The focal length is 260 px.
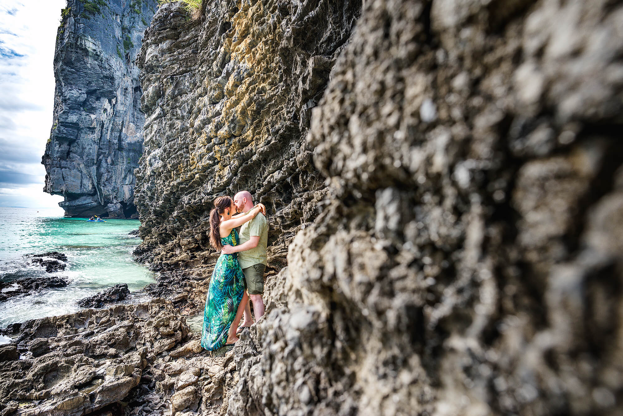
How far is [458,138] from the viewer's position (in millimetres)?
918

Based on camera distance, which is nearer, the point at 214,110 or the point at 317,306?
the point at 317,306

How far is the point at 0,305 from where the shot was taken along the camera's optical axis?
6.54 meters

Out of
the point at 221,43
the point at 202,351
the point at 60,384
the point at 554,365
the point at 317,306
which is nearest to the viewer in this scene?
the point at 554,365

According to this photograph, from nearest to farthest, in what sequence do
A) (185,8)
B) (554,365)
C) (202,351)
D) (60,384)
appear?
(554,365)
(60,384)
(202,351)
(185,8)

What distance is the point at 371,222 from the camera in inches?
53.9

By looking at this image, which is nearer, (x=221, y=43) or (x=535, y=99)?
(x=535, y=99)

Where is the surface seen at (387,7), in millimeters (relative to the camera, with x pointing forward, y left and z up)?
(1229, -364, 958)

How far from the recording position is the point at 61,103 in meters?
39.6

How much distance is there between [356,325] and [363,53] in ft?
4.69

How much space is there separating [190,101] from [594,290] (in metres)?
11.6

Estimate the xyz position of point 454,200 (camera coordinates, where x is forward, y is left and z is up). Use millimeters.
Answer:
(962, -536, 27)

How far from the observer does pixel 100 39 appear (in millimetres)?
38875

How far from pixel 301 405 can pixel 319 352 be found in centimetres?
28

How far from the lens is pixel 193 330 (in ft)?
15.0

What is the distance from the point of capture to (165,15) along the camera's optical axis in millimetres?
10953

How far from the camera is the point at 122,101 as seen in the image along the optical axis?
1591 inches

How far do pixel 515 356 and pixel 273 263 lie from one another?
17.5 feet

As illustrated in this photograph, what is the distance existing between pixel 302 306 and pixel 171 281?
773 cm

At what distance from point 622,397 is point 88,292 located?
10.1 m

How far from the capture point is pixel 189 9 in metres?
10.7

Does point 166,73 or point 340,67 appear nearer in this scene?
point 340,67

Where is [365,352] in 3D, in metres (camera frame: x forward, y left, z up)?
(1.29, -0.27, -0.72)
